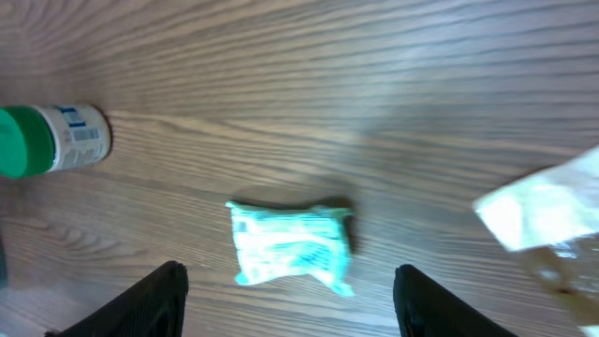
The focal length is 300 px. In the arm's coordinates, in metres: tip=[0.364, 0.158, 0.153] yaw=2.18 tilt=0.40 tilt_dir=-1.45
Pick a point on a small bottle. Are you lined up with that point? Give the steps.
Small bottle: pixel (54, 136)
Spot straight below the gripper: (368, 165)
Error right in the picture ≈ -0.282 m
Error up in the picture ≈ 0.016 m
Picture right, in the arm's axes = (cos(yaw), sin(yaw)) = (cos(2.18), sin(2.18)) = (-0.572, 0.820)
Picture up, in the arm's axes = (-sin(yaw), cos(yaw)) = (-0.820, -0.572)
Move = error right × picture right + error up × picture up = -0.282 × (-0.572, 0.820) + 0.016 × (-0.820, -0.572) = (0.148, -0.240) m
New position = tip + move = (0.364, 0.158) + (0.148, -0.240) = (0.512, -0.082) m
Distance to move = √(0.148² + (-0.240)²) = 0.282 m
Lined up (within 0.02 m)? 0.282 ≥ 0.02, so no
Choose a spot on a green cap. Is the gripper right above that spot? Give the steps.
Green cap: pixel (25, 134)
Spot straight below the gripper: (368, 165)
Error right in the picture ≈ -0.285 m
Error up in the picture ≈ 0.020 m
Picture right, in the arm's axes = (cos(yaw), sin(yaw)) = (cos(2.18), sin(2.18)) = (-0.572, 0.820)
Picture up, in the arm's axes = (-sin(yaw), cos(yaw)) = (-0.820, -0.572)
Move = error right × picture right + error up × picture up = -0.285 × (-0.572, 0.820) + 0.020 × (-0.820, -0.572) = (0.147, -0.245) m
New position = tip + move = (0.364, 0.158) + (0.147, -0.245) = (0.511, -0.087) m
Distance to move = √(0.147² + (-0.245)²) = 0.286 m
Lined up (within 0.02 m)? 0.286 ≥ 0.02, so no
